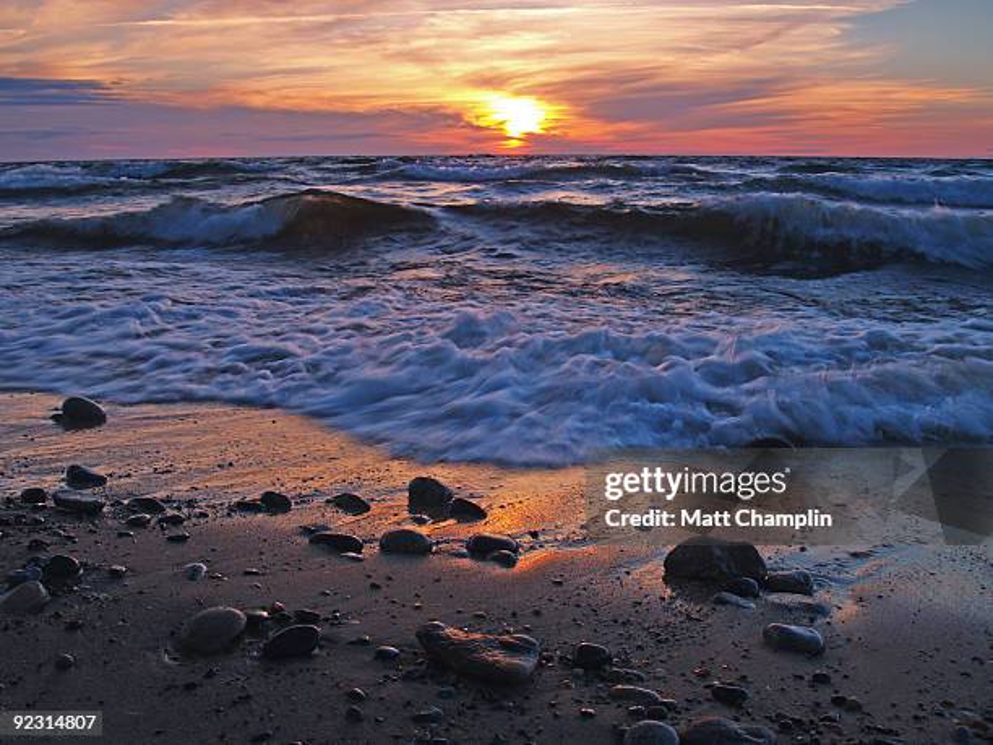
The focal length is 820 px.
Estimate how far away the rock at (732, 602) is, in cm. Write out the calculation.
Edges: (714, 596), (755, 605)
Actual span ≈ 13.2 cm
Apparent span = √((755 - 714)² + (605 - 596)²) = 42 px
Distance from the camera = focal length × actual span / apparent span = 820 × 13.2 / 42 = 257.7 cm
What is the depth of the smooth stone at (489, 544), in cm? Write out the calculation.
Edges: (465, 546), (520, 546)
Actual span ≈ 19.4 cm
Apparent span = 520 - 465 = 55 px
Distance from the camera = focal length × actual span / apparent span = 820 × 19.4 / 55 = 289.2 cm
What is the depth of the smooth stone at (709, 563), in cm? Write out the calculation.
Edges: (663, 560), (767, 569)
Actual span ≈ 34.6 cm
Apparent span = √((767 - 663)² + (569 - 560)²) = 104 px
Distance from the camera = focal length × actual span / apparent span = 820 × 34.6 / 104 = 272.8 cm
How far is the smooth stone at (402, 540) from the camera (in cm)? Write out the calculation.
Edges: (378, 542), (434, 544)
Actual span ≈ 19.5 cm
Apparent span = √((434 - 378)² + (544 - 542)²) = 56 px
Distance from the camera = focal length × actual span / apparent span = 820 × 19.5 / 56 = 285.5 cm
